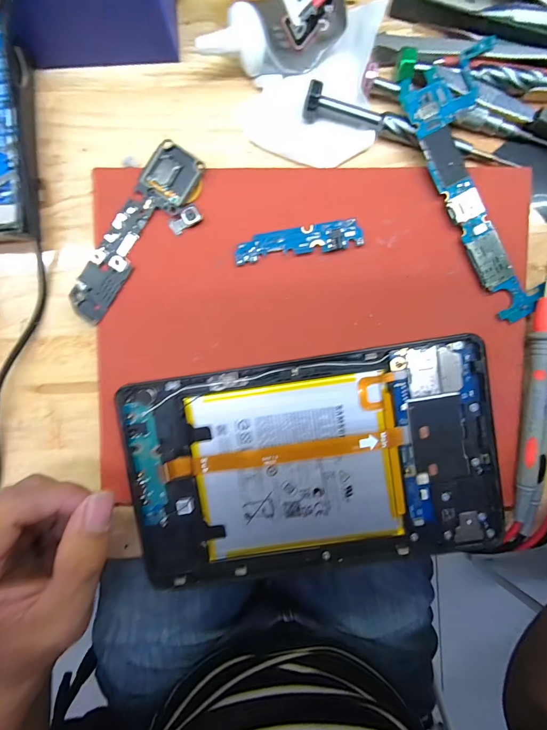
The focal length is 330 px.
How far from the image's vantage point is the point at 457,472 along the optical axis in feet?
0.63

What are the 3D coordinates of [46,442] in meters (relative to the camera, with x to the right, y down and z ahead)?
(-0.141, 0.048, 0.206)

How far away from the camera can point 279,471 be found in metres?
0.19

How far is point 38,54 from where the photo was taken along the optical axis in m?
0.19

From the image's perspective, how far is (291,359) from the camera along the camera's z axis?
191mm

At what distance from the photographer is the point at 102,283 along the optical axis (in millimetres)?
190

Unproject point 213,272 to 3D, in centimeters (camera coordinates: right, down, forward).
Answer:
(-3.4, -5.3, 19.0)

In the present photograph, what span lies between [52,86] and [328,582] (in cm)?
45.9

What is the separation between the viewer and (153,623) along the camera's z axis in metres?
0.30

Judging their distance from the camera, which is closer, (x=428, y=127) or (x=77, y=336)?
(x=428, y=127)

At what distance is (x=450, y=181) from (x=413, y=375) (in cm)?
10.8

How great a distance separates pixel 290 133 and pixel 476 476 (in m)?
0.23

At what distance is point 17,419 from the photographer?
206 mm

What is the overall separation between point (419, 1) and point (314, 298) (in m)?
0.18

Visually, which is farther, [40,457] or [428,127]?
[40,457]

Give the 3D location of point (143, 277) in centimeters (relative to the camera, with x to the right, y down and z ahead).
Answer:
(-7.4, -5.0, 19.0)

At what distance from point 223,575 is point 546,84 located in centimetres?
33.3

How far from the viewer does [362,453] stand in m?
0.19

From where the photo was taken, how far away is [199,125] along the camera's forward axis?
19.3 cm
